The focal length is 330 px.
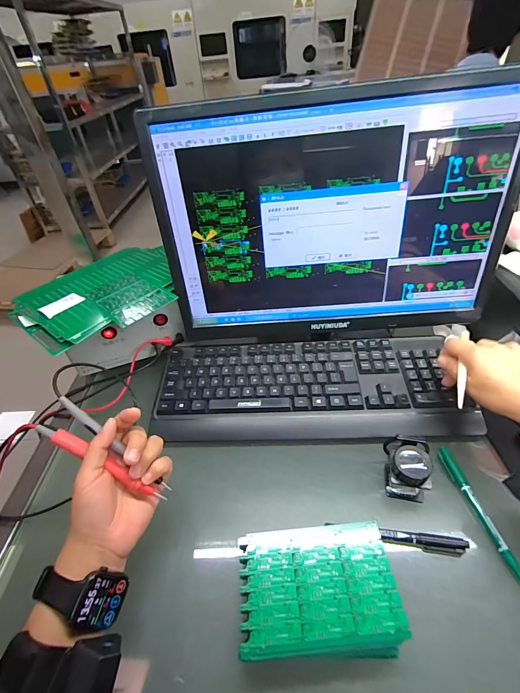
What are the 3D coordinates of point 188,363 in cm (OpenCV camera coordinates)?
(-11.3, 2.7, 52.1)

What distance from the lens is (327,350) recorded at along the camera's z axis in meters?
0.509

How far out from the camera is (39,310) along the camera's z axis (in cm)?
46.6

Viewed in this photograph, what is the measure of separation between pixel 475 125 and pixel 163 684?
0.621 meters

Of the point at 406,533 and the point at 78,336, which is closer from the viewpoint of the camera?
the point at 406,533

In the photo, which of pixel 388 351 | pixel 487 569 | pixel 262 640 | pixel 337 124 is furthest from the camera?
pixel 388 351

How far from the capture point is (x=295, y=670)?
0.909 feet

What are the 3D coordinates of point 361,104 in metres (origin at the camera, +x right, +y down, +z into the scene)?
(0.110, -0.261, 0.356)

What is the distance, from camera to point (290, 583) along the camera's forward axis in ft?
0.971

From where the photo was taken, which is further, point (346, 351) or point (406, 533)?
point (346, 351)

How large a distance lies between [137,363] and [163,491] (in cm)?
26.5

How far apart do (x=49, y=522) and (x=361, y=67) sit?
6.901 ft

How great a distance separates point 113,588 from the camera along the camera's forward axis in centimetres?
28.4

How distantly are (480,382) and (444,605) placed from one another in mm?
217

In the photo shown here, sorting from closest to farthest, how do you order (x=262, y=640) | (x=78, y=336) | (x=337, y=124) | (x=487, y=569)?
1. (x=262, y=640)
2. (x=487, y=569)
3. (x=337, y=124)
4. (x=78, y=336)

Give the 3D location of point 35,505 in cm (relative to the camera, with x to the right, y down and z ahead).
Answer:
(-28.2, 19.9, 41.4)

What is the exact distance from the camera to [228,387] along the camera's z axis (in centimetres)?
48.0

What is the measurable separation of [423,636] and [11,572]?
1.365 feet

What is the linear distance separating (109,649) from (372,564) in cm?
22.3

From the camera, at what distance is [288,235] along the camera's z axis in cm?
43.5

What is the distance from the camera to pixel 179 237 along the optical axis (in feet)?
1.439

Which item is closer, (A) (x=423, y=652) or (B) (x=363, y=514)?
(A) (x=423, y=652)

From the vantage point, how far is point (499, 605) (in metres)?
0.301
